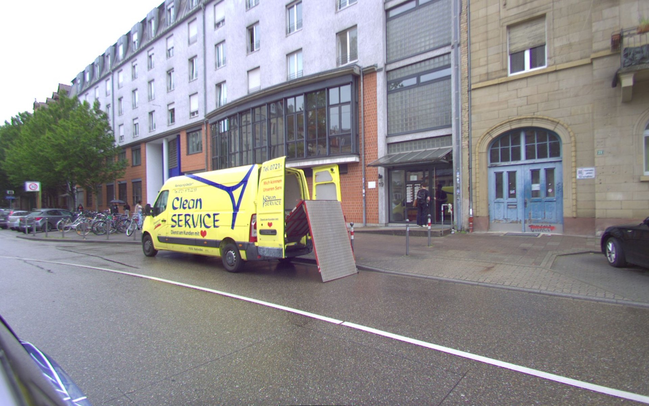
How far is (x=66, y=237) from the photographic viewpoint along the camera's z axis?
17622mm

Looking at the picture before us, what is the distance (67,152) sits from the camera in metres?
27.8

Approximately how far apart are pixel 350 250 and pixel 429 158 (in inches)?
270

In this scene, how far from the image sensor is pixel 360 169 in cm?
1615

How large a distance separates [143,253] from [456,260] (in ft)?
30.1

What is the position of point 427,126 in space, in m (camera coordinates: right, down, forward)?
(4.58, -3.11, 14.36)

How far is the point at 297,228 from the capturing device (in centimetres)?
788

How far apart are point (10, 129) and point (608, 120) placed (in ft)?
201

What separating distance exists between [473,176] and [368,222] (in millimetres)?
5066

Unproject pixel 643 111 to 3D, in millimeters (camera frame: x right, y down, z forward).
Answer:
(9136, -2489, 9512)

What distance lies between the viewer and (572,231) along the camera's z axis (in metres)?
10.9

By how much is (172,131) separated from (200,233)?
74.3 feet

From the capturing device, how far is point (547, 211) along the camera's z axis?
1160cm

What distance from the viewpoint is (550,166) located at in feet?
37.8

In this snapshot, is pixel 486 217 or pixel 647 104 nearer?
pixel 647 104

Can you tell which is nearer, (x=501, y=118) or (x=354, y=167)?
(x=501, y=118)

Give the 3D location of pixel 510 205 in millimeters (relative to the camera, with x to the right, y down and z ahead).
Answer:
(6995, 122, 12364)

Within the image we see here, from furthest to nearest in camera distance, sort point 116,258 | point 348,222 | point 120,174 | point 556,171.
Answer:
point 120,174, point 556,171, point 116,258, point 348,222

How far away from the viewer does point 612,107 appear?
9.93 m

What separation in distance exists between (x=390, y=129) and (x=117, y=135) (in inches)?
1265

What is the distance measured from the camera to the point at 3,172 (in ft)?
142

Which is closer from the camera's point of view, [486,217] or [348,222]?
[348,222]

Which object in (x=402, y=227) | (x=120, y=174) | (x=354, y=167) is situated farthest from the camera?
(x=120, y=174)
